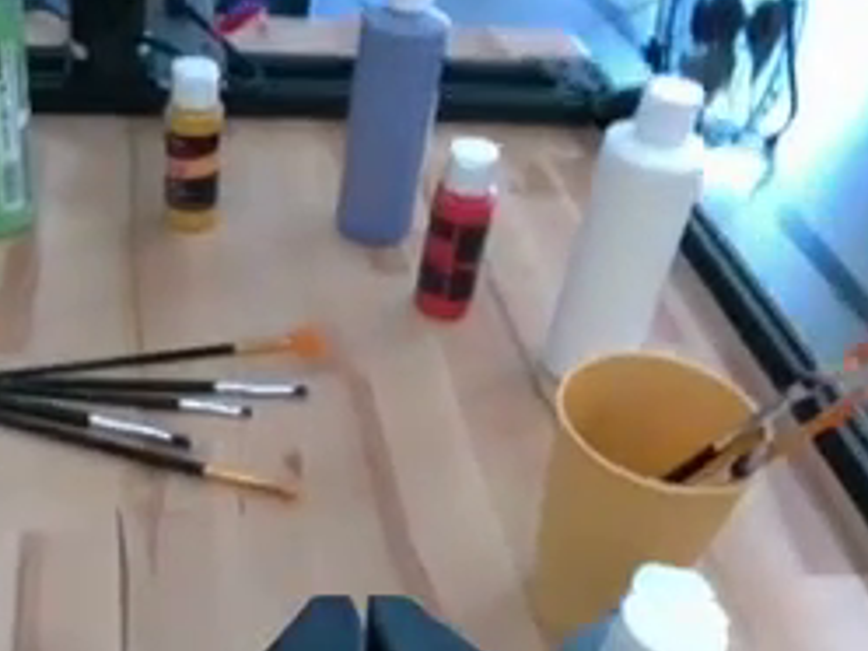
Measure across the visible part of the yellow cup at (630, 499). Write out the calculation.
Real span ≈ 7.0 cm
Edges: (542, 489), (730, 511)
Apparent span = sqrt((730 - 542)^2 + (511 - 489)^2) = 189 px
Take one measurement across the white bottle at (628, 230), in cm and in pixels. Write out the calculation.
Real span ≈ 4.7 cm
Edges: (584, 217), (678, 245)
Apparent span = sqrt((678 - 584)^2 + (245 - 217)^2) = 98 px
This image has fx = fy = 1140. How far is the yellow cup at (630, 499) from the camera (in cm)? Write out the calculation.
Depth = focal length * real span / apparent span = 1140 * 7.0 / 189 = 42.2 cm
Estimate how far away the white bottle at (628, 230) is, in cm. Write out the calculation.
Depth = focal length * real span / apparent span = 1140 * 4.7 / 98 = 54.7 cm
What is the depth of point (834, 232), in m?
2.514
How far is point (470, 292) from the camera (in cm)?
64.4
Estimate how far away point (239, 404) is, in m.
0.580
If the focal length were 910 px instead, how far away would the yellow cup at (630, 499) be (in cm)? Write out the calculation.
Depth = focal length * real span / apparent span = 910 * 7.0 / 189 = 33.7 cm
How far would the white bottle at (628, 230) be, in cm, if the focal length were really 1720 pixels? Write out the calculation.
Depth = focal length * real span / apparent span = 1720 * 4.7 / 98 = 82.5 cm
